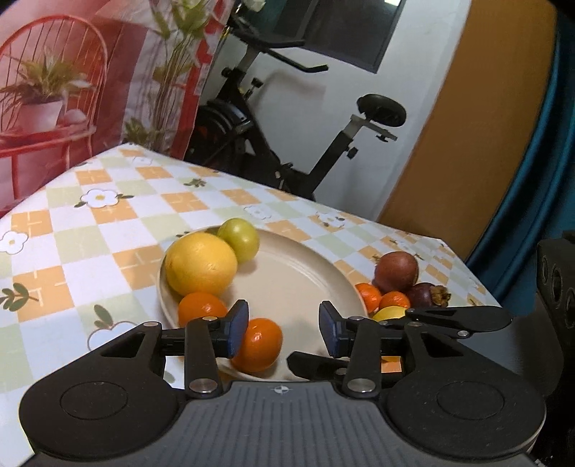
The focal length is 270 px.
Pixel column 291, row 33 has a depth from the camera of one thousand two hundred forty-six millimetres.
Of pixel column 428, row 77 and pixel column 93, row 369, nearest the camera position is pixel column 93, row 369.
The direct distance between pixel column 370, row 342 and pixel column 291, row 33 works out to one thousand seven hundred thirty-four millimetres.
